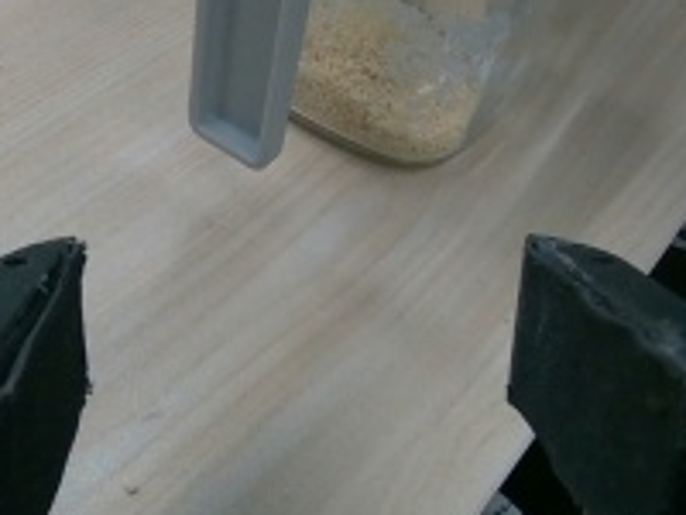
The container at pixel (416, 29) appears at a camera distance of 16.4 centimetres.
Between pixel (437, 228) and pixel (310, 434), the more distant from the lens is pixel (437, 228).
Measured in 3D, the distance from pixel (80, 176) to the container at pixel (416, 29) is 8.7 centimetres.
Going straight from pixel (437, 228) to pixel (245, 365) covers 6.2 centimetres.
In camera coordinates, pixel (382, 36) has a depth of 16.7 centimetres.
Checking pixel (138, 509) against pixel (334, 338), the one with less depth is pixel (138, 509).
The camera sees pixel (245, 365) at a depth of 15.6 centimetres.
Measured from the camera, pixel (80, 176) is 17.8 centimetres away.
